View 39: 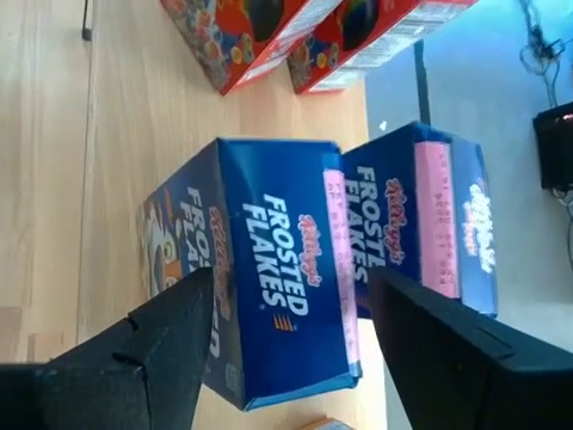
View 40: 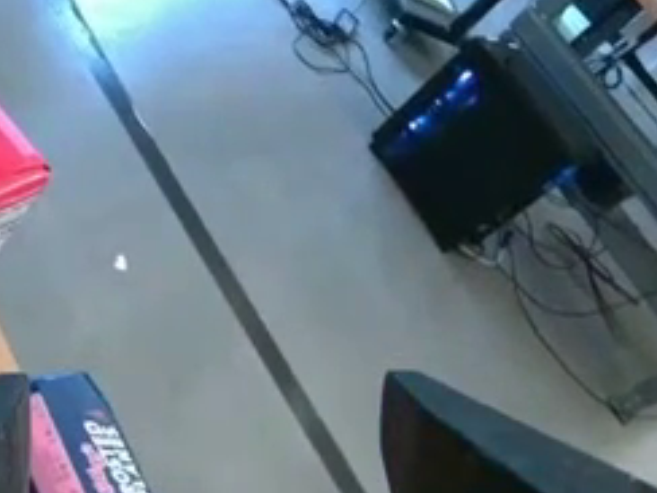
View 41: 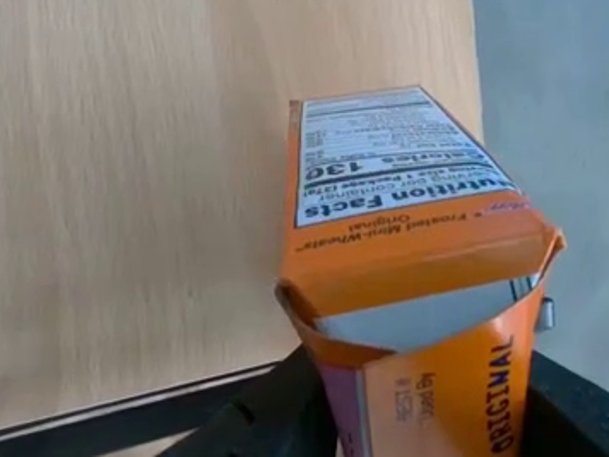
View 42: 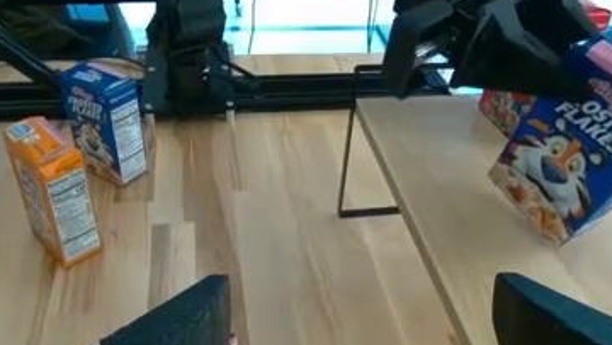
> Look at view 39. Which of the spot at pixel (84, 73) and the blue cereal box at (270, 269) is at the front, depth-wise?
the blue cereal box at (270, 269)
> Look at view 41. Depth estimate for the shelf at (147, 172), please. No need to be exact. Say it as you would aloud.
nineteen centimetres
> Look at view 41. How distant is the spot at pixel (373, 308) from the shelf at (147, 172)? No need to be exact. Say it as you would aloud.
fourteen centimetres
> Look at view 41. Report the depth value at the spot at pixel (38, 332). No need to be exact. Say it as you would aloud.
eighteen centimetres
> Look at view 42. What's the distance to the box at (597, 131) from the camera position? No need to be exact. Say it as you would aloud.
thirty-one centimetres
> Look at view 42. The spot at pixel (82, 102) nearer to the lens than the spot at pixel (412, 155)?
no
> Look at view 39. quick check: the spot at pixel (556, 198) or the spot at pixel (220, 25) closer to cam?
the spot at pixel (220, 25)
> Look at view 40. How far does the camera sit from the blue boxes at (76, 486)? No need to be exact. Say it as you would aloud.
twenty-five centimetres
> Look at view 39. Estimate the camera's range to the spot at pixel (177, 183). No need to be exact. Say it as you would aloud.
fourteen centimetres
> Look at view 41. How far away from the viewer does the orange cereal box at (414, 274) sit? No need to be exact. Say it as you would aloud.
seven centimetres
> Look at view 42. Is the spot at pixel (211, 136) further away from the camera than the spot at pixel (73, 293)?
yes
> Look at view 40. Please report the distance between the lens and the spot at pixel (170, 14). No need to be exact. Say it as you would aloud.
two hundred sixty-nine centimetres
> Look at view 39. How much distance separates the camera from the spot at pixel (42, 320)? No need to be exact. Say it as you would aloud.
twenty-nine centimetres
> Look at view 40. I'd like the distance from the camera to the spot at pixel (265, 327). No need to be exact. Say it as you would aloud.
two hundred twelve centimetres
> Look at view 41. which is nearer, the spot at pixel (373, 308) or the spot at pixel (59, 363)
the spot at pixel (373, 308)
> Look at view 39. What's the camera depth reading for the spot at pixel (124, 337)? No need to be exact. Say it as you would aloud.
six centimetres
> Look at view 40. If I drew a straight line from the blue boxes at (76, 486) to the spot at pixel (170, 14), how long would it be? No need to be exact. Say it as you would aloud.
two hundred sixty centimetres
